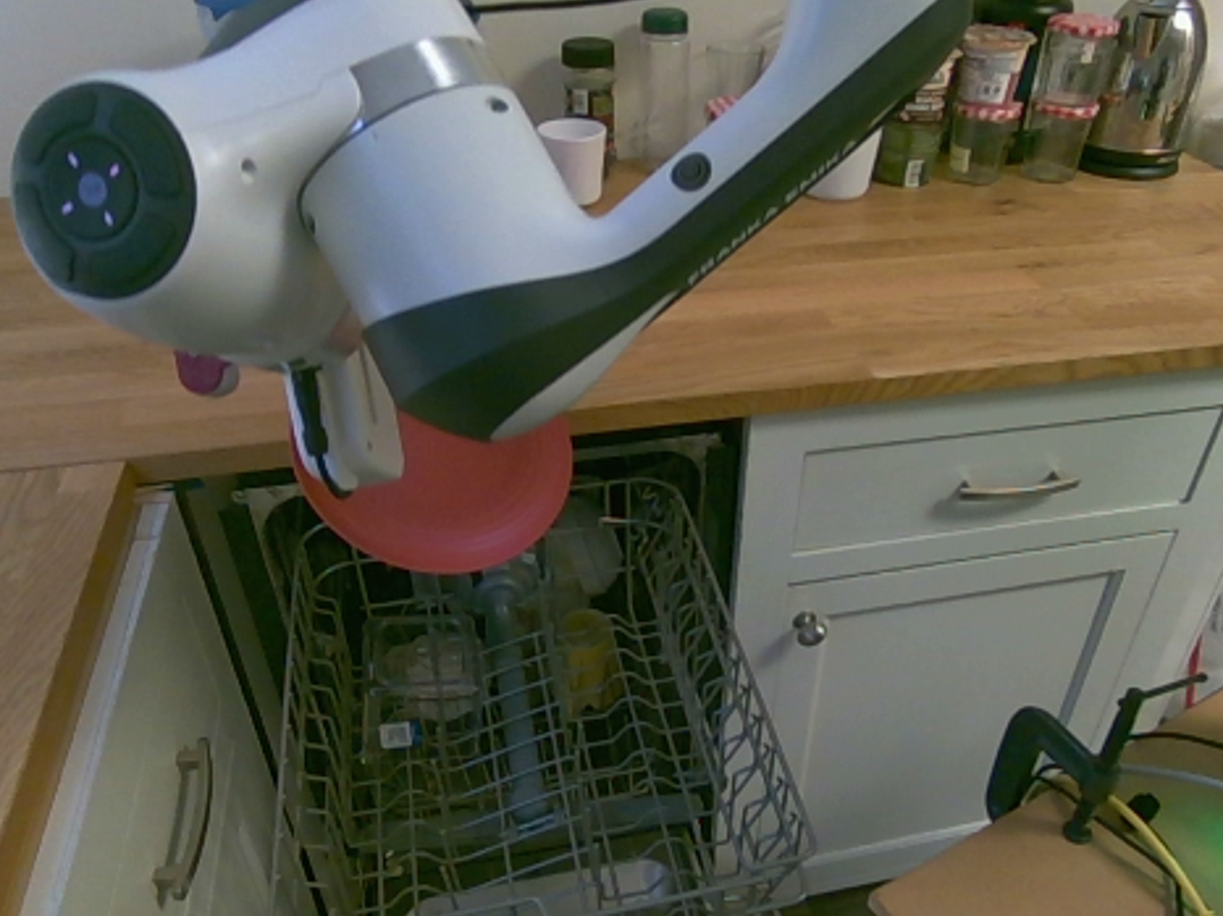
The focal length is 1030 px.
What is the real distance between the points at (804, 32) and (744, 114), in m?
0.033
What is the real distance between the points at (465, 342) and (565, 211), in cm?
7.0
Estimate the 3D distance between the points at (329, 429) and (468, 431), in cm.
14.6
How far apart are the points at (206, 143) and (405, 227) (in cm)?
6.9
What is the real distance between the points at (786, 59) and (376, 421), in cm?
29.9
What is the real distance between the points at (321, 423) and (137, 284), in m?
0.162
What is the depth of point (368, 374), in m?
0.559
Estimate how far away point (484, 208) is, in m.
0.372
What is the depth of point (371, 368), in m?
0.565
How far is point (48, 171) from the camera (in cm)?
34.8
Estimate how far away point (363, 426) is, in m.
0.536
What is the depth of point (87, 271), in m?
0.354
